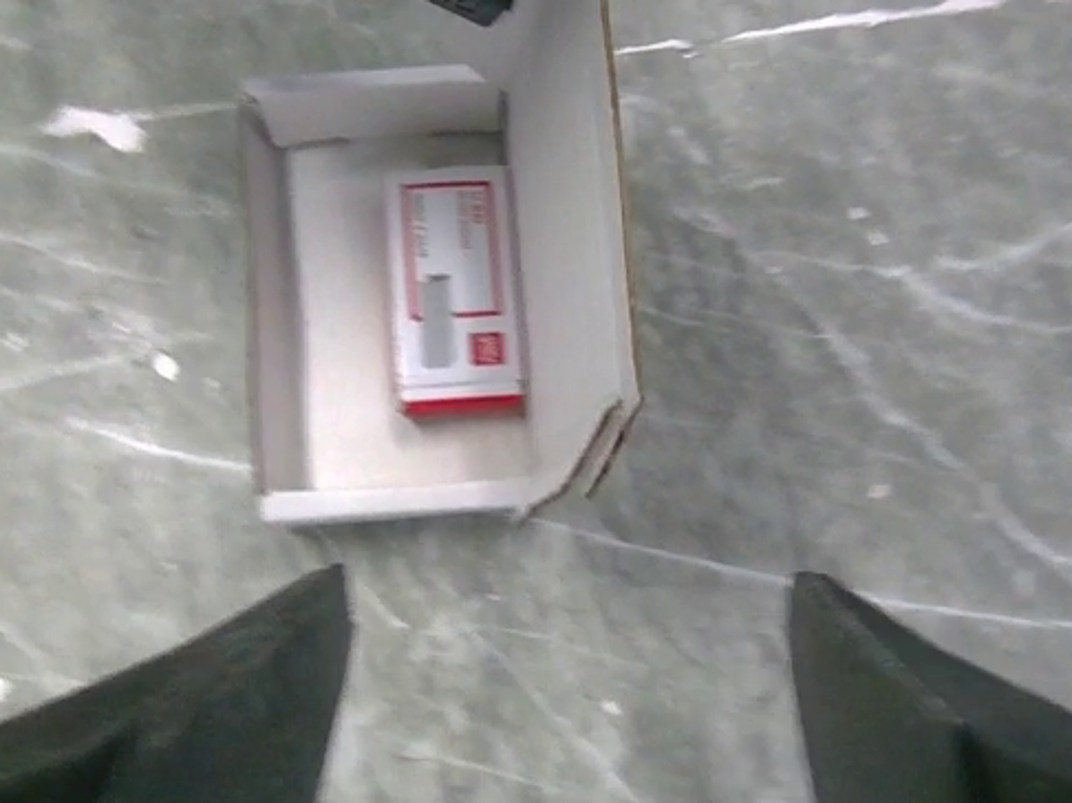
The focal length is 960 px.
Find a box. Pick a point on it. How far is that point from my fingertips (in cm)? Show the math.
Where the fingertips would meet: pixel (569, 599), depth ≈ 14.9 cm
Box: pixel (455, 316), depth ≈ 29.1 cm
Ahead = object depth − fingertip depth = 29.1 − 14.9 = 14.2 cm
Right of the fingertips ≈ -4.0 cm
Down from the fingertips ≈ -6.8 cm
Distance = √(ahead² + right² + down²) = √(14.2² + (-4.0)² + (-6.8)²) = 16.2 cm
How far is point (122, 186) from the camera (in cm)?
30.3
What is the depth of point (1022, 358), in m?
0.315
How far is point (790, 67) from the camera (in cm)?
32.5
